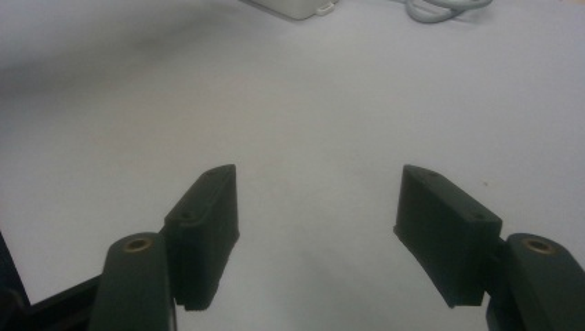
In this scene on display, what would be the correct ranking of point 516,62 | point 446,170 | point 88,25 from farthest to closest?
point 88,25 → point 516,62 → point 446,170

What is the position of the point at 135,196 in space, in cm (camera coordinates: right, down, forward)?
(-10.2, 2.1, 19.6)

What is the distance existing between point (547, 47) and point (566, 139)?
0.115 m

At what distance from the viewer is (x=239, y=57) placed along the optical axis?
0.286 metres

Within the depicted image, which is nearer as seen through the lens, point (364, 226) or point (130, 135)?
point (364, 226)

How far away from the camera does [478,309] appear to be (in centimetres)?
14.3

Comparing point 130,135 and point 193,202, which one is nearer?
point 193,202

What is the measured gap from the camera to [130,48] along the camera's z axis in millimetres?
308

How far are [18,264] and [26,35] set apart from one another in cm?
30.1

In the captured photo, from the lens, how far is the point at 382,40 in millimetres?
286

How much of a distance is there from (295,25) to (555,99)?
0.771 ft

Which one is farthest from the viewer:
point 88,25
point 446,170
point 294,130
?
point 88,25

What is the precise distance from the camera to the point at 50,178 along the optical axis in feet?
0.690

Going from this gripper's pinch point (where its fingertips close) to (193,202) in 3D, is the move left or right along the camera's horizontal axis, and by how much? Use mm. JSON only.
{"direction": "left", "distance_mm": 33}

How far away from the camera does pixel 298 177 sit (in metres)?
0.198

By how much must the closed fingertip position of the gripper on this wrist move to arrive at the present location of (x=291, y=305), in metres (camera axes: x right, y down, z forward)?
(-0.009, 0.064, 0.038)

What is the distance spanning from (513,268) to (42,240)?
0.763 ft

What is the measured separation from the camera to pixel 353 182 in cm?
19.3

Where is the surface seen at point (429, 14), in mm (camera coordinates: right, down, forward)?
(141, -154, 305)

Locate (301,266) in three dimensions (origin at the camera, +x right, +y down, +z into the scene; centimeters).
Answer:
(0.5, 5.5, 16.2)

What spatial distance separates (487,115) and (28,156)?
0.346 metres

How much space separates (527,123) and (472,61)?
0.077 metres

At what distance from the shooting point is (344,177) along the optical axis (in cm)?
19.6

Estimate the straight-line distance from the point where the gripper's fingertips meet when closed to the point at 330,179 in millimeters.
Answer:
84

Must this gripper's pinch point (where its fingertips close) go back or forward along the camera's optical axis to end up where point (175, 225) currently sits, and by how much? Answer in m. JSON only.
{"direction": "back", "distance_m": 0.046}

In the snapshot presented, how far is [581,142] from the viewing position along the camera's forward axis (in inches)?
7.95

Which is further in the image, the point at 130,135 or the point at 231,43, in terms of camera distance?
the point at 231,43
